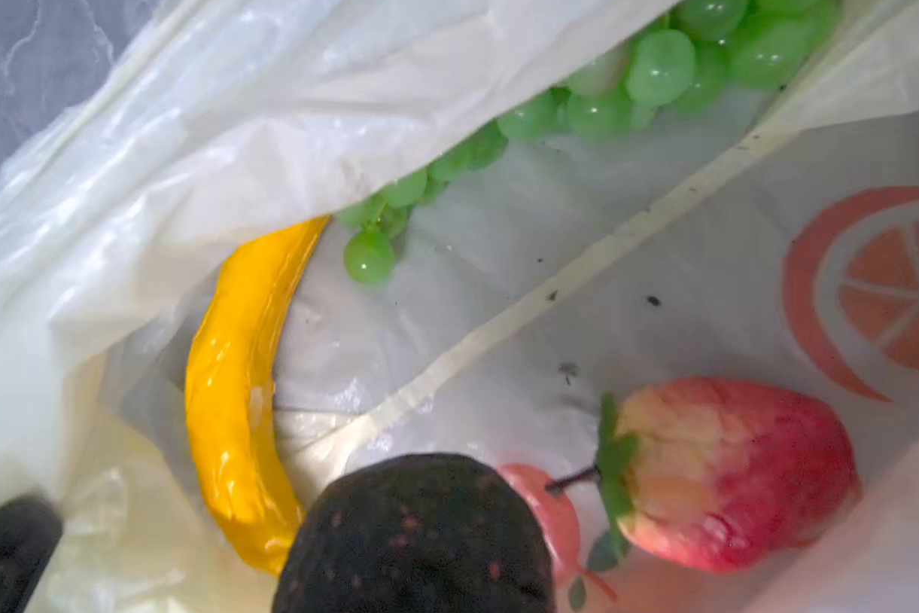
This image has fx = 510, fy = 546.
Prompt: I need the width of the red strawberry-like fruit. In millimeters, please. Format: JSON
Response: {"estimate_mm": 61}

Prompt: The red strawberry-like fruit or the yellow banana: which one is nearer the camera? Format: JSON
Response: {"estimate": "red strawberry-like fruit"}

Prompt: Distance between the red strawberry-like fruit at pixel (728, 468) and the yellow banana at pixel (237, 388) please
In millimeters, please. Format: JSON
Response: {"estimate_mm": 154}

